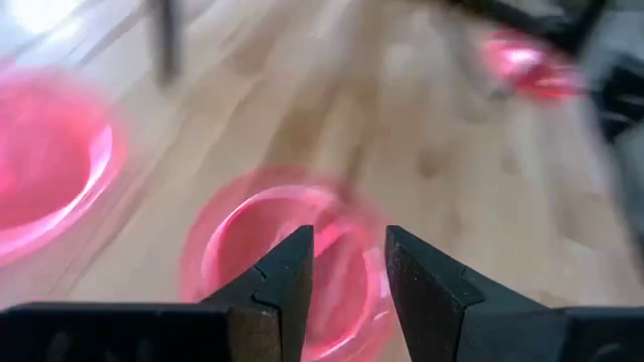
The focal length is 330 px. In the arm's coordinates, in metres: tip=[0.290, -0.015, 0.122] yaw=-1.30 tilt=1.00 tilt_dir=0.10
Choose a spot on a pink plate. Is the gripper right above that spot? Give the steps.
Pink plate: pixel (61, 152)
Spot straight below the gripper: (284, 329)
Gap right in the image: about -0.181 m
Gap up in the image: about 0.112 m
Image right, in the arm's axes = (cos(yaw), sin(yaw)) = (cos(-1.30), sin(-1.30)) = (0.267, -0.964)
Image up, in the arm's axes = (-sin(yaw), cos(yaw)) = (0.964, 0.267)
Move = gap right * image right + gap up * image up = -0.181 * (0.267, -0.964) + 0.112 * (0.964, 0.267) = (0.060, 0.204) m
New position = tip + move = (0.290, -0.015) + (0.060, 0.204) = (0.350, 0.189) m
Length of the move = sqrt(0.060^2 + 0.204^2) = 0.213 m
Lined up (within 0.02 m)? 0.213 >= 0.02, so no
